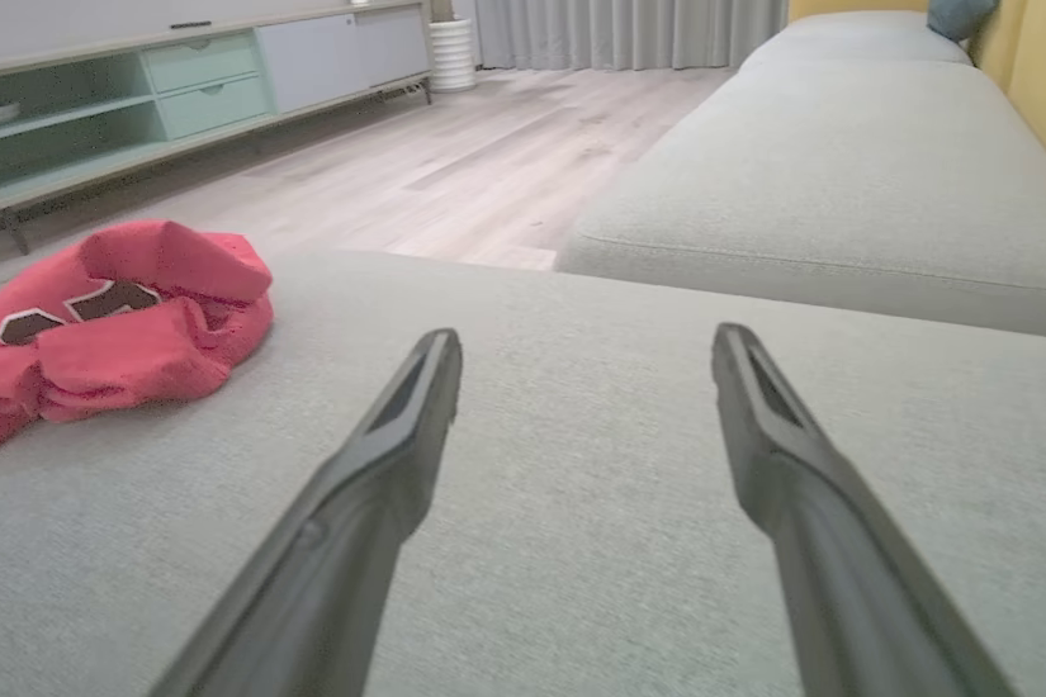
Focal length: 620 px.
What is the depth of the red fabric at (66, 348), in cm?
35.8
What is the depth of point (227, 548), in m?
0.279
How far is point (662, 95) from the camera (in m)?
3.007
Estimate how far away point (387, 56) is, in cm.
291.0
